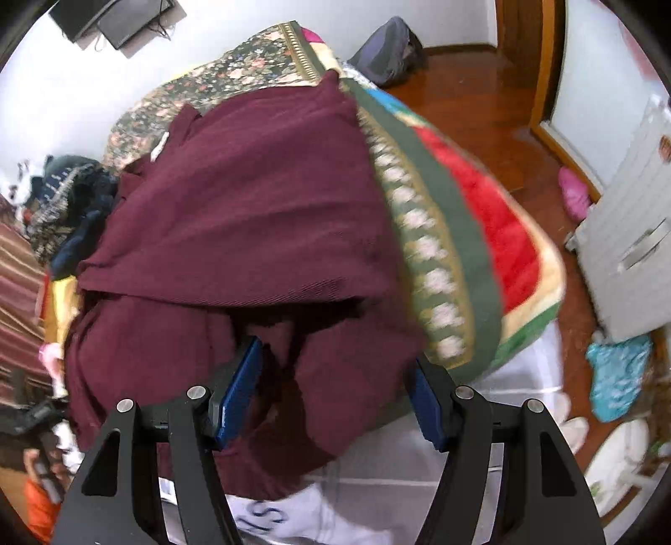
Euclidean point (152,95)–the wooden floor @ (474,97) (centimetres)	141.6
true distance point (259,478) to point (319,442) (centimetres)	4.3
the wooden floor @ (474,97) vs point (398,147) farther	wooden floor @ (474,97)
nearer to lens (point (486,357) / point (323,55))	point (486,357)
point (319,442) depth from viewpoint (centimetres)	9.9
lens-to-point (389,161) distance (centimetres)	15.9
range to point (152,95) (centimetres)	56.5
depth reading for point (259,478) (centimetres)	10.0
